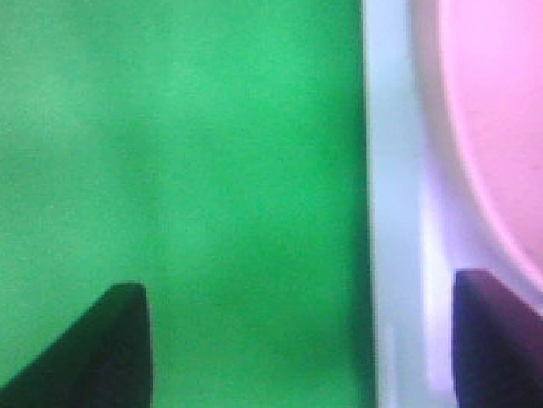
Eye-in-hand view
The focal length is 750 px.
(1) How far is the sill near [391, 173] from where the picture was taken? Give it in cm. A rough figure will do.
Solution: 22 centimeters
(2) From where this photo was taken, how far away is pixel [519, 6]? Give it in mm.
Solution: 210 millimeters
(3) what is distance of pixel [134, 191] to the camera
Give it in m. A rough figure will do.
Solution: 0.22 meters
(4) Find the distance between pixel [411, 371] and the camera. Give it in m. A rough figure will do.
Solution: 0.23 meters
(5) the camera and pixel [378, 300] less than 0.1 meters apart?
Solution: no
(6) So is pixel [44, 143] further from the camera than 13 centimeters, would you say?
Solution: yes
